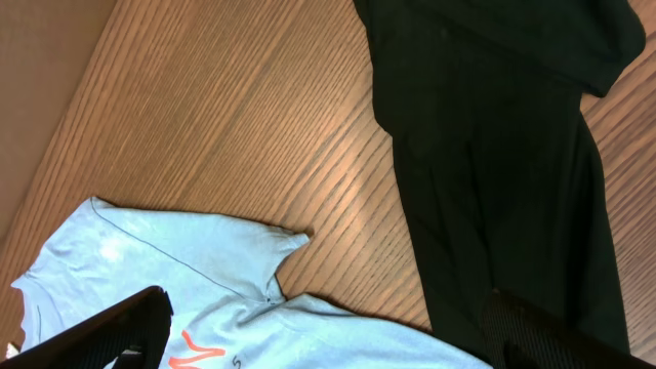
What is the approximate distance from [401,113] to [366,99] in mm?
32

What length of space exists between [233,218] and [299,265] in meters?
0.08

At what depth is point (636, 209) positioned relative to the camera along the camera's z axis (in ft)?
0.79

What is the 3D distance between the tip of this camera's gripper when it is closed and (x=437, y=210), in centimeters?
19.6

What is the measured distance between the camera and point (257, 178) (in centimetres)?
30.9

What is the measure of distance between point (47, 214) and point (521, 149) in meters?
0.49

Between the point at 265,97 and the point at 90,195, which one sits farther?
the point at 90,195

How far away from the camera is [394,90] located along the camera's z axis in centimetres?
26.5

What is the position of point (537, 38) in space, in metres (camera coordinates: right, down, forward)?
(0.153, -0.104, 0.237)

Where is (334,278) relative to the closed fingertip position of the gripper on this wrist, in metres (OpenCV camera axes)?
(0.009, 0.051, 0.206)

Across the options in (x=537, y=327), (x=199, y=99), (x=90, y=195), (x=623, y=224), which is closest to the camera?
(x=537, y=327)

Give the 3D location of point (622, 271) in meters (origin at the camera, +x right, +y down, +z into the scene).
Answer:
(0.222, 0.066, 0.245)

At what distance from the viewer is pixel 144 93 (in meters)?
0.33

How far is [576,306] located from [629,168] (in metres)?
0.11

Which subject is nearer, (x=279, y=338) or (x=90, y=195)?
(x=279, y=338)

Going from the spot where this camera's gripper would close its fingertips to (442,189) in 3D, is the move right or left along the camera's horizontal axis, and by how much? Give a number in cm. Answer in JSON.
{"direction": "right", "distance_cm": 9.3}

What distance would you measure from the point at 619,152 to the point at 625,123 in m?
0.02

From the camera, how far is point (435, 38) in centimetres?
25.2

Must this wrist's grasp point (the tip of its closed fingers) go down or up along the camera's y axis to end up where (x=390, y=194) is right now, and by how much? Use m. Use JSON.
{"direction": "up", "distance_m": 0.026}

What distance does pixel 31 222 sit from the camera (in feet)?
1.28

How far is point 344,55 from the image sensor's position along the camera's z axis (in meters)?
0.28

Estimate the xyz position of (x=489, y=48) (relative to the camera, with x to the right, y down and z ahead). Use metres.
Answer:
(0.122, -0.100, 0.245)

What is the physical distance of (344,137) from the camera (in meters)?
0.28

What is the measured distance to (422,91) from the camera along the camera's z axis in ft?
0.85

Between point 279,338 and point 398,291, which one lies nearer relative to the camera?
point 398,291

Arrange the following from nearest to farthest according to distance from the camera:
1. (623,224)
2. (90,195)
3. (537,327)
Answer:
(537,327) < (623,224) < (90,195)

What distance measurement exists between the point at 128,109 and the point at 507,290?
38.8 cm
